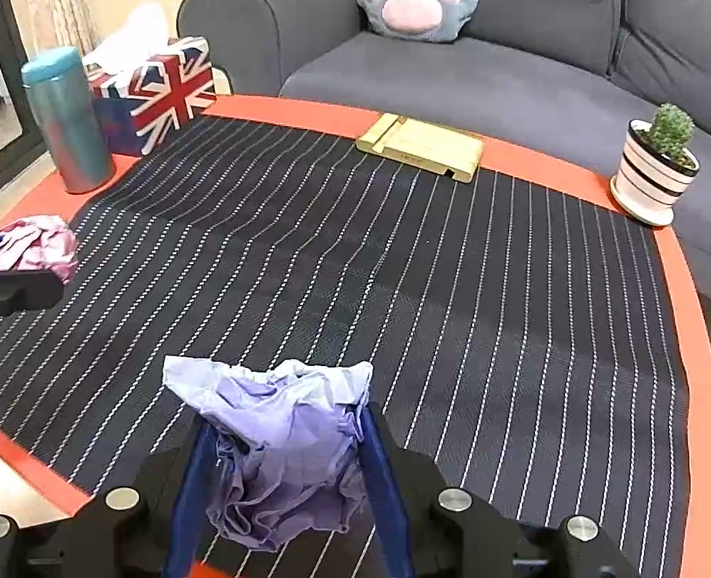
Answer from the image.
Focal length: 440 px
Please compute the straight-line distance between the point at [374, 7] and the point at [222, 312]. (in millimeters) Answer: 902 millimeters.
From the camera's point of view, is the point at [374, 7] or the point at [60, 489] farther away? Answer: The point at [374, 7].
how far between the point at [155, 427] and the crumpled lilac paper ball at [284, 446]
(in millimeters) Answer: 189 millimeters.
